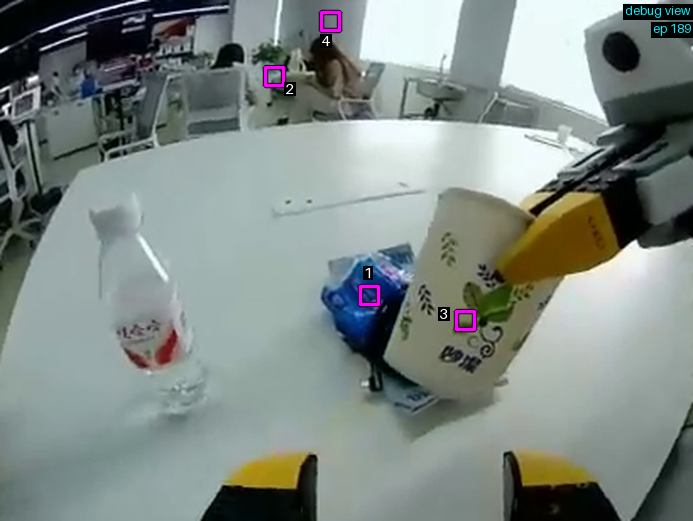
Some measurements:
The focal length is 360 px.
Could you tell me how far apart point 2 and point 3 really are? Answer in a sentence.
The segment joining point 2 and point 3 has a length of 3537 millimeters.
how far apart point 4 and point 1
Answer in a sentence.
Point 4 and point 1 sit about 5644 millimeters from each other.
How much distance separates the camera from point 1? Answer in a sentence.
The camera sees point 1 at a depth of 351 millimeters.
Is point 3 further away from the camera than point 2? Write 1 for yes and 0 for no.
0
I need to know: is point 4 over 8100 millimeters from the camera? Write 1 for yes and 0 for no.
0
